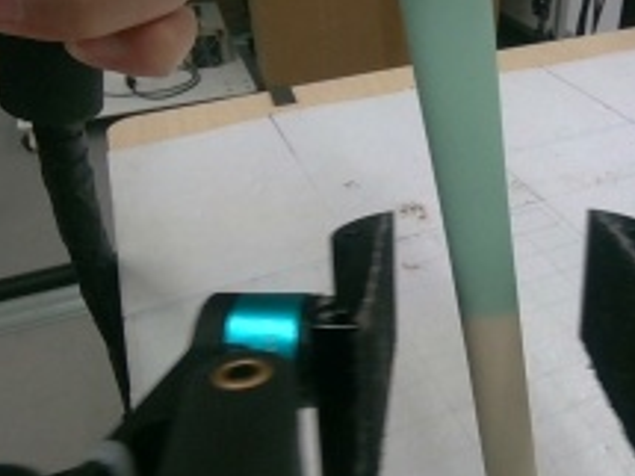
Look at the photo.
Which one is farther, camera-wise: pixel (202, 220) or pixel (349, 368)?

pixel (202, 220)

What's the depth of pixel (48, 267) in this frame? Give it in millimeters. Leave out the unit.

1466

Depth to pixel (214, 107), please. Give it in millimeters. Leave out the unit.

554

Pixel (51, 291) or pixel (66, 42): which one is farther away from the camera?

pixel (51, 291)

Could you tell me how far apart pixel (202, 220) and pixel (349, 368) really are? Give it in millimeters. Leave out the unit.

340

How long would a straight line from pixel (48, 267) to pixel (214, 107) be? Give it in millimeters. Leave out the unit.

1041

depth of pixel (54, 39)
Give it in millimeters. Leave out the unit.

163

